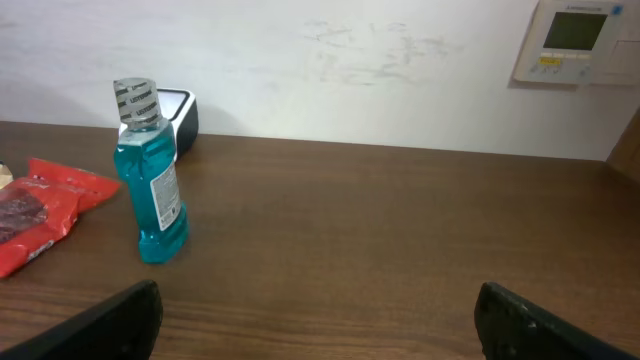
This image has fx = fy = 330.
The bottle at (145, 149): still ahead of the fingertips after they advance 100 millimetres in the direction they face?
yes

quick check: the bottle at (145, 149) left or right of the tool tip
left

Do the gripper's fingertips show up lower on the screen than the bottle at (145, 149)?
yes

